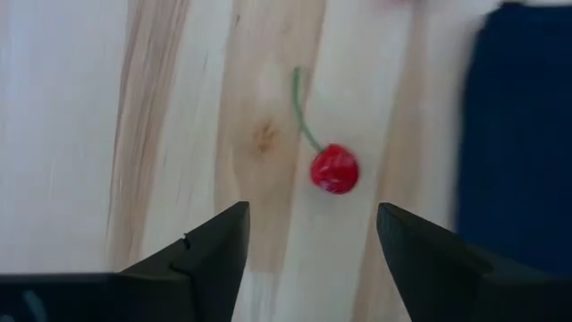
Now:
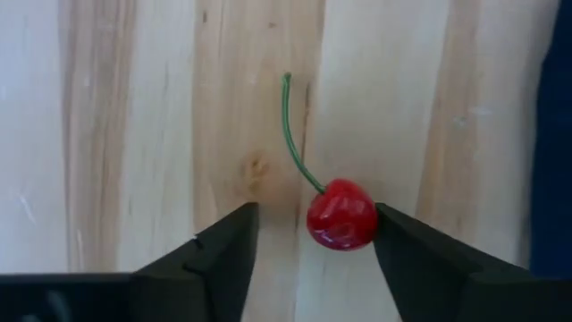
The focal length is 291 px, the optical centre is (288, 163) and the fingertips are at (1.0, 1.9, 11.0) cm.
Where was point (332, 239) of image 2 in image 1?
[327, 185]
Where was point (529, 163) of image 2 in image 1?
[457, 150]
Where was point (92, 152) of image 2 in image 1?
[140, 114]
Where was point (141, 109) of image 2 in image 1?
[183, 84]
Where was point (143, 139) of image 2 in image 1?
[181, 106]
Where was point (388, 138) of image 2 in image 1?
[363, 119]
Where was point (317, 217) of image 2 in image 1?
[317, 170]
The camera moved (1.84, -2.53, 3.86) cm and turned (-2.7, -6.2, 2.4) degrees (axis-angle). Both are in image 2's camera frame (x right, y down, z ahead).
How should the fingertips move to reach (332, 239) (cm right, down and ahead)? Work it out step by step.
Same point in image 1: (327, 185)
Lens distortion: small
Corrected for the turn = (327, 185) rotated by (2.7, 6.2, -2.4) degrees = (360, 169)
Disparity in y = 169 - 239 = -70 px
Pixels from centre = 169 - 163 = 6 px
Depth = (focal length × move down - pixels from centre × move ahead) / disparity = (291 × (-2.53) - 6 × 3.86) / (-70) = (-736.23 - 23.16) / (-70) = -759.39 / (-70) = 10.8 cm
Right of the camera = (x - centre x) × depth / focal length = (332 - 288) × 10.8 / 291 = 1.6 cm
Down from the camera = (y - centre y) × depth / focal length = (239 - 163) × 10.8 / 291 = 2.8 cm
From the fingertips = (right, down, depth) - fingertips = (1.6, 2.8, 10.8) - (1.0, 1.9, 11.0) = (0.6, 0.9, -0.2) cm
If I closed now, would that point be between the fingertips? yes
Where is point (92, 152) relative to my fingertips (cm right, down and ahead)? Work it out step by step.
Same point in image 1: (140, 114)
Lens distortion: small
Corrected for the turn = (140, 114) rotated by (2.7, 6.2, -2.4) degrees = (175, 108)
Disparity in x = 175 - 92 = 83 px
Pixels from centre = 175 - 288 = -113 px
Depth = (focal length × move right - pixels from centre × move ahead) / disparity = (291 × 1.84 - (-113) × 3.86) / 83 = (535.44 - (-436.18)) / 83 = 971.62 / 83 = 11.7 cm
Right of the camera = (x - centre x) × depth / focal length = (92 - 288) × 11.7 / 291 = -7.9 cm
Down from the camera = (y - centre y) × depth / focal length = (152 - 163) × 11.7 / 291 = -0.4 cm
From the fingertips = (right, down, depth) - fingertips = (-7.9, -0.4, 11.7) - (1.0, 1.9, 11.0) = (-8.9, -2.3, 0.7) cm
If I closed now, would that point be between the fingertips? no
